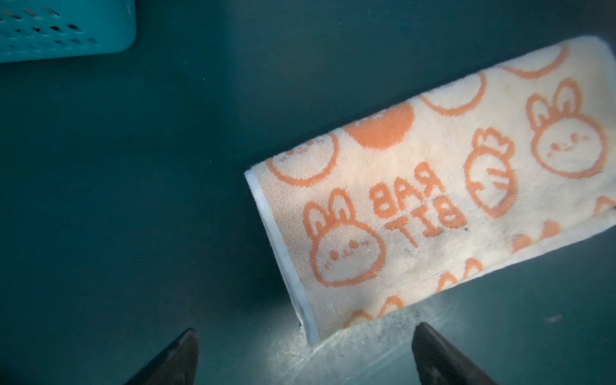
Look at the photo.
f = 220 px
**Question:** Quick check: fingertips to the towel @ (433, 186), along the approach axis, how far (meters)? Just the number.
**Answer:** 0.064

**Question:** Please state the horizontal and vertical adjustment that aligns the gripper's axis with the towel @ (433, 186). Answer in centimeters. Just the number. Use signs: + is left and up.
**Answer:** (-8.3, 3.7)

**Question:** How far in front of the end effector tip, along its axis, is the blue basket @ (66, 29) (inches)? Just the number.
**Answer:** 4.5

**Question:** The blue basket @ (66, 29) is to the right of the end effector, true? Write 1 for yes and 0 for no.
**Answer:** 0

